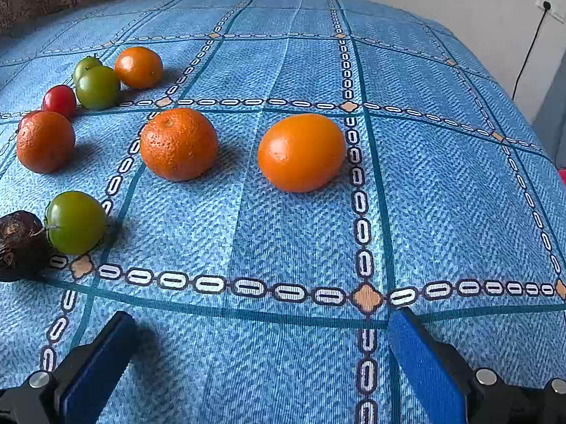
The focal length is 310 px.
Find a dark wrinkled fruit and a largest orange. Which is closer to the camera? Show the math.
Dark wrinkled fruit: pixel (10, 248), depth ≈ 10.2 cm
Largest orange: pixel (302, 152), depth ≈ 12.7 cm
Comparison: 10.2 < 12.7
Closer: dark wrinkled fruit
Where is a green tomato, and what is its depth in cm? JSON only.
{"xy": [74, 214], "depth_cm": 11.4}
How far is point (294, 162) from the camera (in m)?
0.128
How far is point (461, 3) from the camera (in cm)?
72.5
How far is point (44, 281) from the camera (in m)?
0.117
